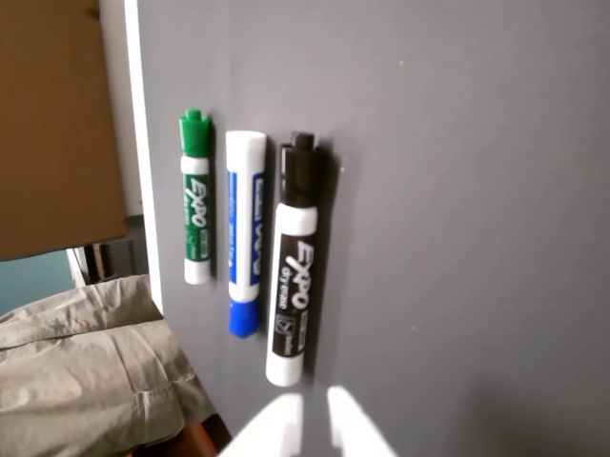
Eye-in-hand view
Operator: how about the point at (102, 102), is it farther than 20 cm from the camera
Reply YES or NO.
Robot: YES.
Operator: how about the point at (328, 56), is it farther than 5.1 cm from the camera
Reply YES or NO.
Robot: YES.
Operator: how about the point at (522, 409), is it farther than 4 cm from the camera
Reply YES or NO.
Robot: YES.
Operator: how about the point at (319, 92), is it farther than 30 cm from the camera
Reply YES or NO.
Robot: NO.
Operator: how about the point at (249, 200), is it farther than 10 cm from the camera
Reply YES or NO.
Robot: YES.
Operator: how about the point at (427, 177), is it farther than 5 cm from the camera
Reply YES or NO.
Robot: YES.
